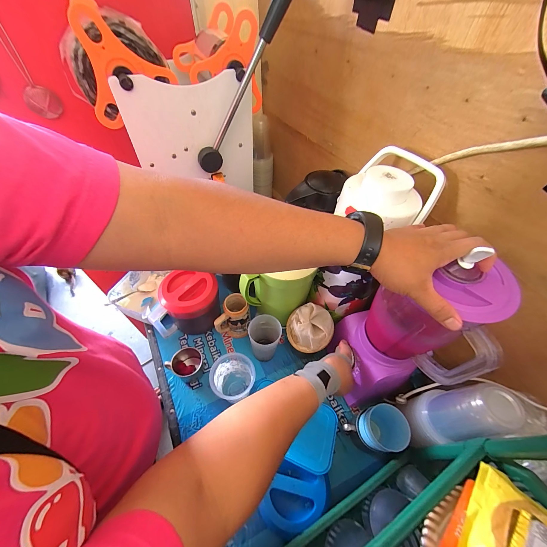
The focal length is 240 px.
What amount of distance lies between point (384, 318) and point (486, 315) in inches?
5.12

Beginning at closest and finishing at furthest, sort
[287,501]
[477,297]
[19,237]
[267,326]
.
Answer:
[19,237]
[477,297]
[287,501]
[267,326]

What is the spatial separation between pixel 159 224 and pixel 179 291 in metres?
0.38

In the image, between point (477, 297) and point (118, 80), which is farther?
point (118, 80)

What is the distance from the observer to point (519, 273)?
1.134 feet

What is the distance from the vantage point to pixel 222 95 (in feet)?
1.56

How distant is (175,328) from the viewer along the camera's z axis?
631 mm

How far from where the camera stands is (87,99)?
0.43 metres

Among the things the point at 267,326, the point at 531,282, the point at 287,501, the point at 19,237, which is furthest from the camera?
the point at 267,326

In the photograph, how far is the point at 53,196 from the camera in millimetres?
170

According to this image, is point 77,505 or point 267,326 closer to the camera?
point 77,505

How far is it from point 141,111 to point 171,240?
388mm

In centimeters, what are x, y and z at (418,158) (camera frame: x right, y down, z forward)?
(23.9, -18.8, 39.0)

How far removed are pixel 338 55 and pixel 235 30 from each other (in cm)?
20.4

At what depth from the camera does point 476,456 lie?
30.1cm

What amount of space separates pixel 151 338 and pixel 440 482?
0.65 meters

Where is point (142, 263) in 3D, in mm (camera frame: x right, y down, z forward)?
(-130, -10, 235)

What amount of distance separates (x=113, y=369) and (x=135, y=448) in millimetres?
123

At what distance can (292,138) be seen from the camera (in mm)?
715

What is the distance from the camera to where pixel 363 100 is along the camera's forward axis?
46.0 cm

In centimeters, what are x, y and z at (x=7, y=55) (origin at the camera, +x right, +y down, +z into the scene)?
(-51.9, -42.6, 46.3)

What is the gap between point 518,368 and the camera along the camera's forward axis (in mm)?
395

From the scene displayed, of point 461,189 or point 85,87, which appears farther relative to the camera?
point 85,87
